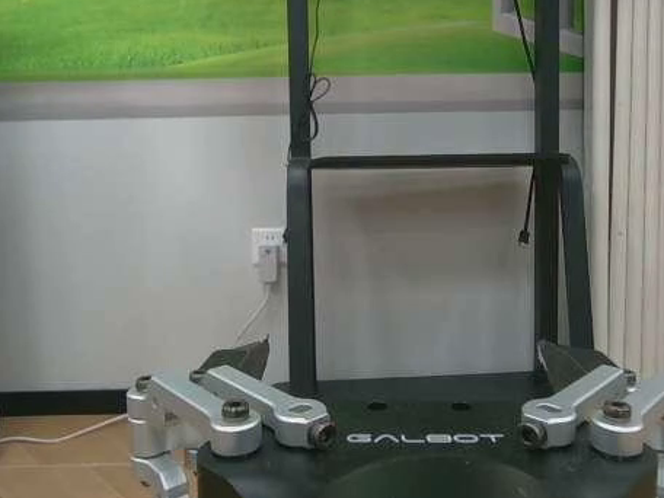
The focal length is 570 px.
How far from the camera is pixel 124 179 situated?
1333mm

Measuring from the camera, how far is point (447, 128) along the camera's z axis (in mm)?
1280

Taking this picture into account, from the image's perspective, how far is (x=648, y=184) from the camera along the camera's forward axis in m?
1.128

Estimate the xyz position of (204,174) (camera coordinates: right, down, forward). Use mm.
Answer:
(-288, -172, 1322)

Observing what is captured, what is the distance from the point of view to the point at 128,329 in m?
1.383

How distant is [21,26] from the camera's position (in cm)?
129.4

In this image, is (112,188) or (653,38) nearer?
(653,38)

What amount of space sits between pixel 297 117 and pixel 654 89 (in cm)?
73.4

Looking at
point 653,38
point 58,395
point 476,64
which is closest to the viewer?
point 653,38

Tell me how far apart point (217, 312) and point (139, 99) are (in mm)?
516

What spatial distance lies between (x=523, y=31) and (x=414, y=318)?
0.706 meters

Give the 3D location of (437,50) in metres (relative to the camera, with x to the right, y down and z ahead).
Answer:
(0.240, -0.450, 1.256)

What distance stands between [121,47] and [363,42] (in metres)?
0.540

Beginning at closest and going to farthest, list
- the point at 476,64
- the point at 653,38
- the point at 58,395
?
the point at 653,38
the point at 476,64
the point at 58,395

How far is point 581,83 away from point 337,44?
0.565 metres

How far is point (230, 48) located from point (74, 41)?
0.347 meters

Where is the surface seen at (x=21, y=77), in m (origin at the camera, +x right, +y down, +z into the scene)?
(-0.693, -0.385, 1.310)

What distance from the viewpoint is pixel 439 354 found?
1.350m

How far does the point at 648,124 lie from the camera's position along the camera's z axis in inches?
43.76

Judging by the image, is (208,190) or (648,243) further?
(208,190)

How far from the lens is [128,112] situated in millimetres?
1311

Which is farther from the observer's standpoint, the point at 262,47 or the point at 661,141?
the point at 262,47

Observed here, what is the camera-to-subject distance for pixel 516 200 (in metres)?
1.294
